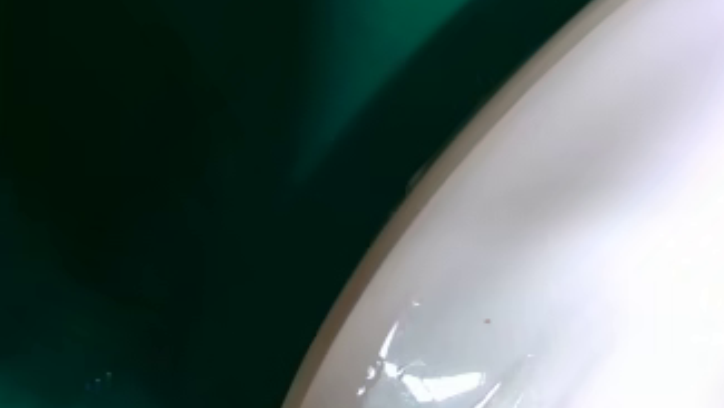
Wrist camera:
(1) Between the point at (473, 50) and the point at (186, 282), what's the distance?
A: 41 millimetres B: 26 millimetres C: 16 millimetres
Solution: A
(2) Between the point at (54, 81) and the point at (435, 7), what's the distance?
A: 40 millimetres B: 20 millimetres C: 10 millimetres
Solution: A
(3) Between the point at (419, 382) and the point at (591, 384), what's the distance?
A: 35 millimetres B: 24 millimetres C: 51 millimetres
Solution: B
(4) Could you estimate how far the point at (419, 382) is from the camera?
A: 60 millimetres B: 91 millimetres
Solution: B
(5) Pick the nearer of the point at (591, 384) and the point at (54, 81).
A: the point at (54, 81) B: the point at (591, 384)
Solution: A
